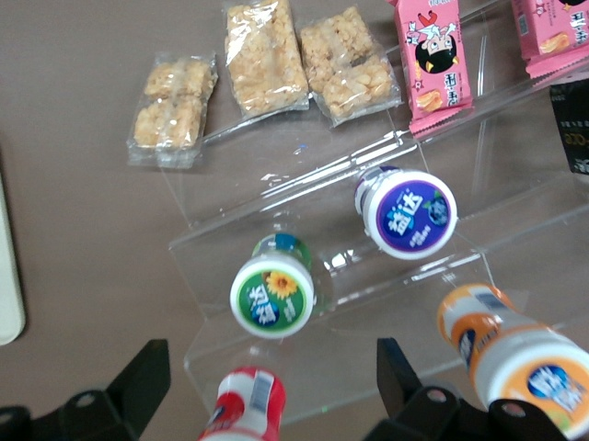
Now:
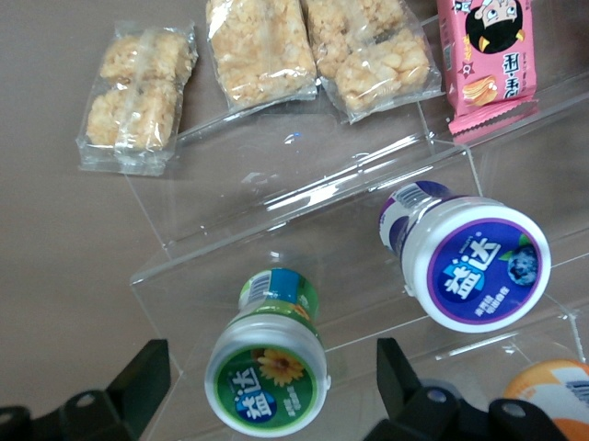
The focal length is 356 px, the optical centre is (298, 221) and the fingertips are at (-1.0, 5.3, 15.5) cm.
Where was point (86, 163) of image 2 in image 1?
[133, 159]
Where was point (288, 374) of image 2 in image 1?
[286, 289]
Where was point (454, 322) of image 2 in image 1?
[396, 251]
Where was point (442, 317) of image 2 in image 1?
[388, 248]
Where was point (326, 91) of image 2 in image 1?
[316, 102]
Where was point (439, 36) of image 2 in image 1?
[400, 60]
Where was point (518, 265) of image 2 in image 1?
[435, 210]
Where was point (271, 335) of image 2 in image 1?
[274, 263]
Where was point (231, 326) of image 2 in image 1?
[247, 262]
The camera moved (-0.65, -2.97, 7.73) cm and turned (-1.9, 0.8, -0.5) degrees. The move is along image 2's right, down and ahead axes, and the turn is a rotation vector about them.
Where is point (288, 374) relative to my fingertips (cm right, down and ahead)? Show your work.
Match in image 1: (286, 289)
Lens distortion: small
Corrected for the turn = (286, 289) rotated by (1.9, -0.8, 0.5) degrees = (281, 277)
Shift in y = 277 − 374 = -97 px
Pixels from centre = 277 − 221 = 56 px
Depth = (focal length × move down − pixels from centre × move ahead) / shift = (356 × (-2.97) − 56 × 7.73) / (-97) = (-1057.32 − 432.88) / (-97) = -1490.2 / (-97) = 15.4 cm
Right of the camera = (x − centre x) × depth / focal length = (288 − 298) × 15.4 / 356 = -0.4 cm
Down from the camera = (y − centre y) × depth / focal length = (374 − 221) × 15.4 / 356 = 6.6 cm
From the fingertips = (right, down, depth) − fingertips = (-0.4, 6.6, 15.4) − (-1.0, 5.3, 15.5) = (0.6, 1.3, -0.1) cm
Between the fingers? maybe
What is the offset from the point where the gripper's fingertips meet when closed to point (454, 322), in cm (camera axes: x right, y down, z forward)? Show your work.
Match in image 1: (396, 251)
Lens distortion: small
Corrected for the turn = (396, 251) rotated by (1.9, -0.8, 0.5) degrees = (390, 240)
Shift in y = 240 − 322 = -82 px
Pixels from centre = 240 − 221 = 19 px
Depth = (focal length × move down − pixels from centre × move ahead) / shift = (356 × (-2.97) − 19 × 7.73) / (-82) = (-1057.32 − 146.87) / (-82) = -1204.19 / (-82) = 14.7 cm
Right of the camera = (x − centre x) × depth / focal length = (454 − 298) × 14.7 / 356 = 6.4 cm
Down from the camera = (y − centre y) × depth / focal length = (322 − 221) × 14.7 / 356 = 4.2 cm
From the fingertips = (right, down, depth) − fingertips = (6.4, 4.2, 14.7) − (-1.0, 5.3, 15.5) = (7.4, -1.1, -0.8) cm
Between the fingers? no
